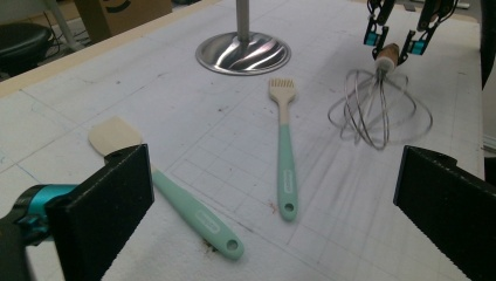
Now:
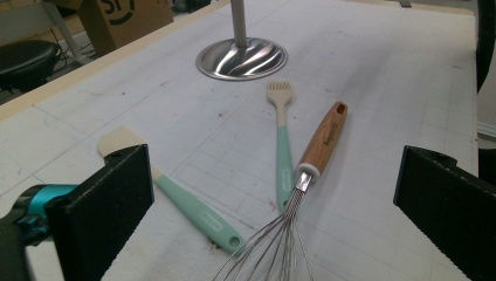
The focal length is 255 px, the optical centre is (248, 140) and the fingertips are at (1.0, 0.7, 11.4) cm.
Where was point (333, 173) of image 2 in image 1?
[336, 176]
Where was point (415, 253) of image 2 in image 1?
[421, 264]
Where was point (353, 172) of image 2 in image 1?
[356, 176]
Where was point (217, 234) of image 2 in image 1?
[213, 236]
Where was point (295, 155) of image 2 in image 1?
[297, 155]
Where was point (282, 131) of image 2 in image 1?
[284, 130]
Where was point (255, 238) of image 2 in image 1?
[254, 242]
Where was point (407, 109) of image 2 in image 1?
[412, 113]
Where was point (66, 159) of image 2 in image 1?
[53, 149]
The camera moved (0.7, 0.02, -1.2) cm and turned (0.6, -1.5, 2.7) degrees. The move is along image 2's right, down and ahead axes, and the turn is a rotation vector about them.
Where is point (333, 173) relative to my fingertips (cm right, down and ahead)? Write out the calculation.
In image 1: (336, 176)
Lens distortion: small
Corrected for the turn = (336, 176) rotated by (-0.6, 1.5, -2.7) degrees = (345, 175)
Parallax in x = 345 - 333 = 12 px
Pixels from centre = 345 - 248 = 97 px
Depth = (focal length × move right - pixels from centre × move ahead) / parallax = (255 × 0.7 - 97 × (-1.2)) / 12 = (178.5 - (-116.4)) / 12 = 294.9 / 12 = 24.6 cm
Right of the camera = (x - centre x) × depth / focal length = (333 - 248) × 24.6 / 255 = 8.2 cm
Down from the camera = (y - centre y) × depth / focal length = (173 - 140) × 24.6 / 255 = 3.2 cm
From the fingertips = (right, down, depth) - fingertips = (8.2, 3.2, 24.6) - (1.0, 0.7, 11.4) = (7.2, 2.5, 13.2) cm
Is that point where the fingertips would close? no
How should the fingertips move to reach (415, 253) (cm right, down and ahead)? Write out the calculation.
In image 1: (421, 264)
Lens distortion: small
Corrected for the turn = (421, 264) rotated by (-0.6, 1.5, -2.7) degrees = (438, 261)
Parallax in x = 438 - 415 = 23 px
Pixels from centre = 438 - 248 = 190 px
Depth = (focal length × move right - pixels from centre × move ahead) / parallax = (255 × 0.7 - 190 × (-1.2)) / 23 = (178.5 - (-228)) / 23 = 406.5 / 23 = 17.7 cm
Right of the camera ≈ 11.8 cm
Down from the camera ≈ 7.9 cm
From the fingertips = (right, down, depth) - fingertips = (11.8, 7.9, 17.7) - (1.0, 0.7, 11.4) = (10.8, 7.2, 6.3) cm
Is that point where the fingertips would close? no
